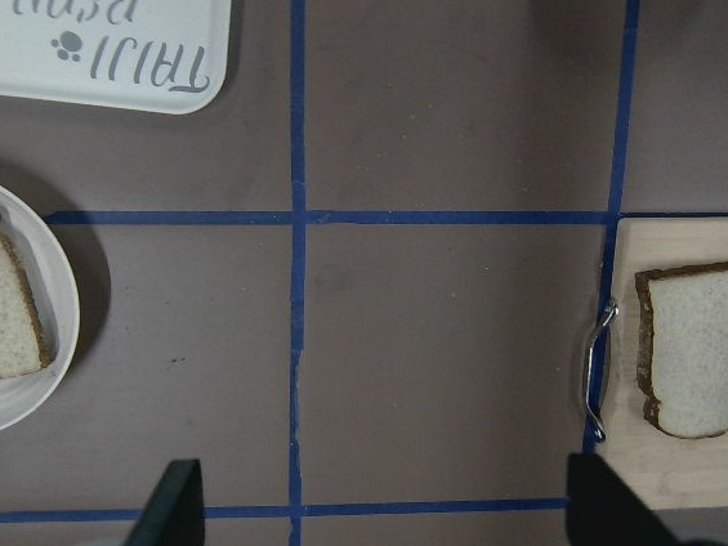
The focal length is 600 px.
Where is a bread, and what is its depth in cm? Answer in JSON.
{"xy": [692, 305], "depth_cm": 44.1}
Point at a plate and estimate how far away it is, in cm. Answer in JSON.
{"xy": [103, 25], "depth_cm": 40.4}
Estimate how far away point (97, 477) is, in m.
0.468
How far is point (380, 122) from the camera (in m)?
0.429
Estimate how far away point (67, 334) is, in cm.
42.6
